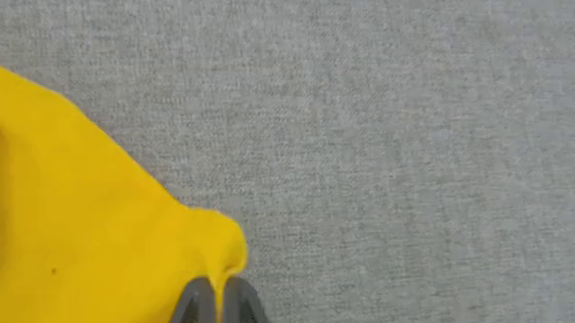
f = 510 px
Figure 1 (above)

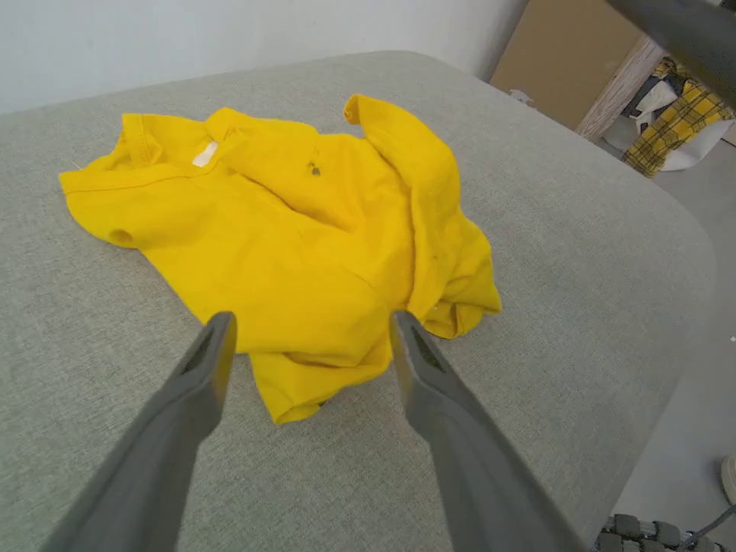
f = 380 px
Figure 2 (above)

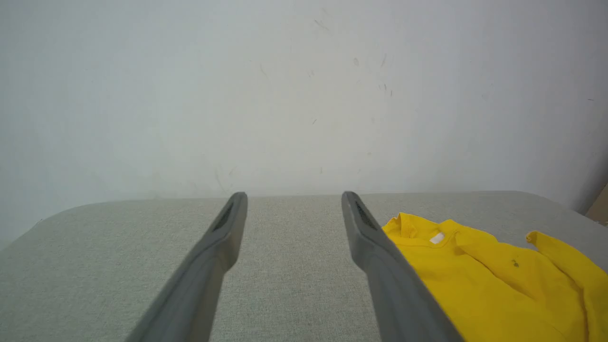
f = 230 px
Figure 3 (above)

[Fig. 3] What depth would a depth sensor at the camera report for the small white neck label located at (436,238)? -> Close to 0.325m.
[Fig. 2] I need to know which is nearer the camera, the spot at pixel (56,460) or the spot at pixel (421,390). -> The spot at pixel (421,390).
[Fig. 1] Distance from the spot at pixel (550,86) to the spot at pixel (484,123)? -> I'd say 0.034m.
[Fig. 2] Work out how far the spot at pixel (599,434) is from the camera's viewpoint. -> Somewhere near 0.222m.
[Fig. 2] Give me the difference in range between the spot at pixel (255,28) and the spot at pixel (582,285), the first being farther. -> The spot at pixel (255,28) sits 0.228m further back.
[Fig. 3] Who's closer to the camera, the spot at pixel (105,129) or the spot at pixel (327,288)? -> It's the spot at pixel (327,288).
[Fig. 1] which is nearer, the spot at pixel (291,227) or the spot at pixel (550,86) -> The nearer one is the spot at pixel (291,227).
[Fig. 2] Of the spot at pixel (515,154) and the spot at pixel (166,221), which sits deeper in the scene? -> I think the spot at pixel (515,154).
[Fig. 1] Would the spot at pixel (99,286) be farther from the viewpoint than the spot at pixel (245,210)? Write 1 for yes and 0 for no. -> 0
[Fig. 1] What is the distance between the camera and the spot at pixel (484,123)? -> Somewhere near 0.183m.
